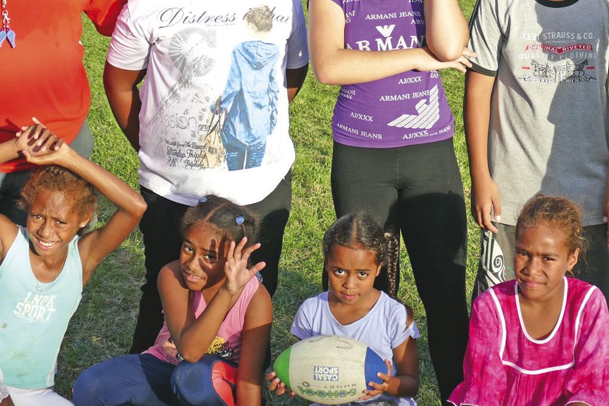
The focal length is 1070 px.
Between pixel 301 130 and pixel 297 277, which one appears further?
pixel 301 130

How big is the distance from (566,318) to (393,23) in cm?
105

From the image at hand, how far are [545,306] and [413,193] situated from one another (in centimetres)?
58

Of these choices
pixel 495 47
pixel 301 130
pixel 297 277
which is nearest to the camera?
pixel 495 47

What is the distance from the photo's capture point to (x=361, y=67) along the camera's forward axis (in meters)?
3.28

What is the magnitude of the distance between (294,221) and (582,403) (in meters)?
2.85

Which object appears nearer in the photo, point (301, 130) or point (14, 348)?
point (14, 348)

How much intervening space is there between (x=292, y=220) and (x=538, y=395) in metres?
2.73

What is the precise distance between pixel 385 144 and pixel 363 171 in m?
0.12

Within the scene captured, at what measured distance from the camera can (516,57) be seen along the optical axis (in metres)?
3.35

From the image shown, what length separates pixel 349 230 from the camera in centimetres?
323

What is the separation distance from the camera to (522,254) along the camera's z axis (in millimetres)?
3055

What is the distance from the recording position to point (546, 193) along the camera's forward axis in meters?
3.40

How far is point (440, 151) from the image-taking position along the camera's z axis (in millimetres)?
3450

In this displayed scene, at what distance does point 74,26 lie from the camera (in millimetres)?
3617

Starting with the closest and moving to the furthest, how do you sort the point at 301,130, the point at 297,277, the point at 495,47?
the point at 495,47 < the point at 297,277 < the point at 301,130

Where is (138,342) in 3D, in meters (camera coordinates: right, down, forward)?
(-0.59, 0.49, 3.83)

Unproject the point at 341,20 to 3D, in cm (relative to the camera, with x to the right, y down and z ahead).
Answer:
(12, -57, 333)

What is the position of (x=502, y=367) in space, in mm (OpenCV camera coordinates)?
(586, 485, 3165)

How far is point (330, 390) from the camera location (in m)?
3.26

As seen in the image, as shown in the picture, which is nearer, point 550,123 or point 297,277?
point 550,123

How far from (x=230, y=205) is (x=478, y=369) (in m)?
0.91

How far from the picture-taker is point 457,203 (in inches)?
139
